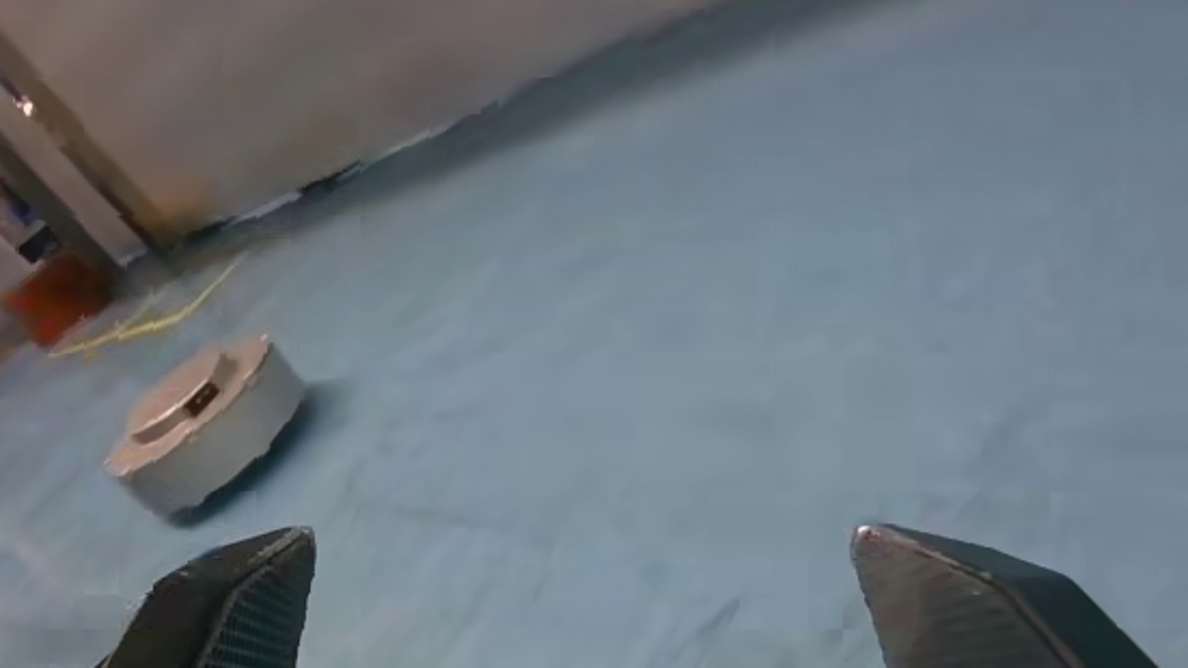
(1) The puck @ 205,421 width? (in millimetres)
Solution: 84 millimetres
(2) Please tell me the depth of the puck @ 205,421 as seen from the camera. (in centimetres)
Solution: 33.8 centimetres
